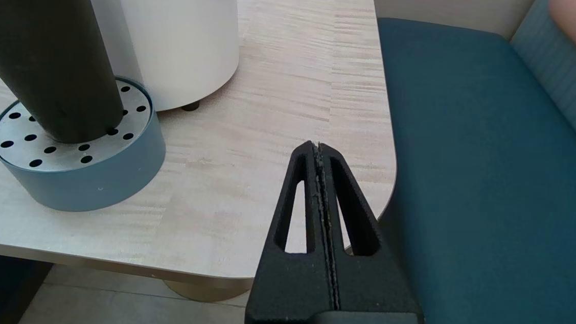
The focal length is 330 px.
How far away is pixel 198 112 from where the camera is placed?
0.35 meters

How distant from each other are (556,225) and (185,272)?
666mm

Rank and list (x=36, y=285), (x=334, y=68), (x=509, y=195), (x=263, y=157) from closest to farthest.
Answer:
(x=263, y=157) < (x=334, y=68) < (x=509, y=195) < (x=36, y=285)

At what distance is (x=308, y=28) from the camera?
49.0cm

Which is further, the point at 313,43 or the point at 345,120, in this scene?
the point at 313,43

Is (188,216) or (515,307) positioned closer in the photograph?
(188,216)

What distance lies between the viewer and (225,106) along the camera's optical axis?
1.171 ft

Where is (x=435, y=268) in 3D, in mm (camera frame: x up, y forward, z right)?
(-169, 521, 234)

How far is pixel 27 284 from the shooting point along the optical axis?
0.91 meters

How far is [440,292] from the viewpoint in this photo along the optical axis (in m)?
0.49

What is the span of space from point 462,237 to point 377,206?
36.6cm

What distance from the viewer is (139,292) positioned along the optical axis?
37.92 inches

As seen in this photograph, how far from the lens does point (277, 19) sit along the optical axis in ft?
1.65

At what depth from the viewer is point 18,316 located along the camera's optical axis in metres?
0.89

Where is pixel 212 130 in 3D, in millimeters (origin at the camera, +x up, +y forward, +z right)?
(32, 330, -76)

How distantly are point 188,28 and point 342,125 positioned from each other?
0.17 m

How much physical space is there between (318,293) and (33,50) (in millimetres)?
214

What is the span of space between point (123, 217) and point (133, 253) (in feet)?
0.11

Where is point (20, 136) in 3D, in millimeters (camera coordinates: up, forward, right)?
(19, 241, -198)

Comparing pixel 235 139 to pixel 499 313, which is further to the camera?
pixel 499 313

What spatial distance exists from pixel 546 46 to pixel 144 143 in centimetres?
114.8

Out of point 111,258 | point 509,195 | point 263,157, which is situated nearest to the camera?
point 111,258

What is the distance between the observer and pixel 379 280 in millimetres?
74
